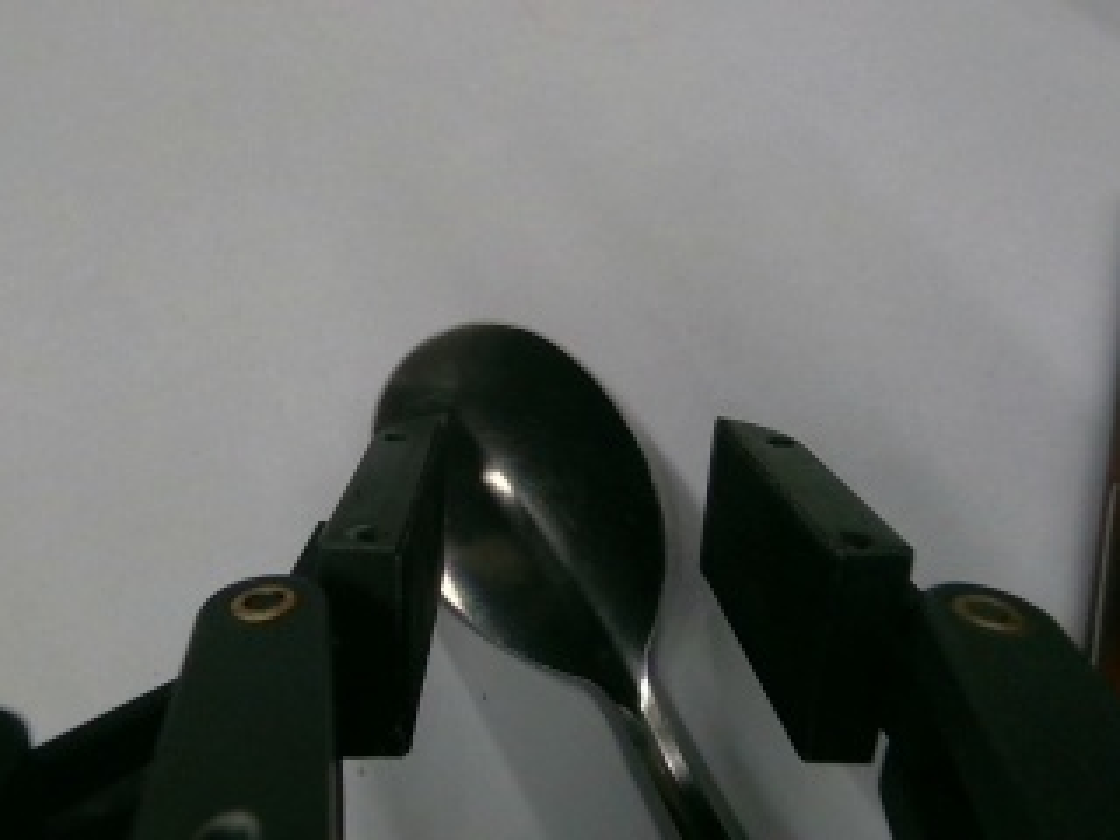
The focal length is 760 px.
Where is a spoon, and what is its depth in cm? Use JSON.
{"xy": [551, 579], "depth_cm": 8.8}
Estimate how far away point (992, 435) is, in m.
0.11
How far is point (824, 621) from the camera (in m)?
0.07
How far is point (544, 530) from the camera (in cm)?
9.0
